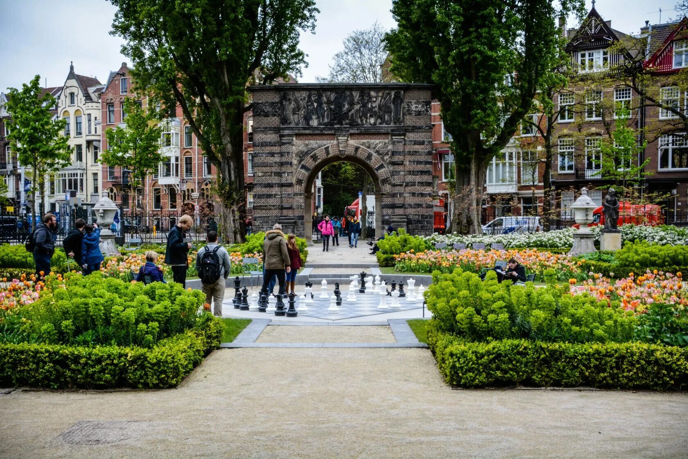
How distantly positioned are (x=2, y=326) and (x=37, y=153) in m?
29.8

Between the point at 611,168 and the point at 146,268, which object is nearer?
the point at 146,268

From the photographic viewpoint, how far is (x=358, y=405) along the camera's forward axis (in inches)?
269

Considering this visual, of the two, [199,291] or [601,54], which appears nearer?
[199,291]

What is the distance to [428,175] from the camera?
30953 mm

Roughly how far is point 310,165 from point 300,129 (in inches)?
67.1

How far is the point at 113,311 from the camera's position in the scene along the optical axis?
7992mm

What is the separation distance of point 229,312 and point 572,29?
42.1 m

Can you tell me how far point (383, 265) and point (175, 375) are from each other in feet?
48.2

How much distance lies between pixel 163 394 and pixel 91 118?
5970 cm

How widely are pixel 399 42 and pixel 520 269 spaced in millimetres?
20197

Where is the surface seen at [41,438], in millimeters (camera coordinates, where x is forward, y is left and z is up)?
(5855, 2642, -1829)

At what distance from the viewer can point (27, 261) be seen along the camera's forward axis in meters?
18.8

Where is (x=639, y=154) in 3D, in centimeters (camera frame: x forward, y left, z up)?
(4434, -1960, 498)

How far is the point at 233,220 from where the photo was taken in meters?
30.3

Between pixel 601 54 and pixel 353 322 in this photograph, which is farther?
pixel 601 54

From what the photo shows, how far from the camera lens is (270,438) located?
5820mm

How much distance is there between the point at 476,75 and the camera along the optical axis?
29.3 metres

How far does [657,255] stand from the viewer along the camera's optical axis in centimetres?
1739

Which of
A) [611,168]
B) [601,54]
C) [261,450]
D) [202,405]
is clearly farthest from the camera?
[601,54]

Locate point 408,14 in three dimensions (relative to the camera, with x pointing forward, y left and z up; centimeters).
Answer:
(2989, -290, 959)

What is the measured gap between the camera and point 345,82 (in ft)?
97.9

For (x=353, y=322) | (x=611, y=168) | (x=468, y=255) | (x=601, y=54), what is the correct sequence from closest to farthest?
(x=353, y=322), (x=468, y=255), (x=611, y=168), (x=601, y=54)
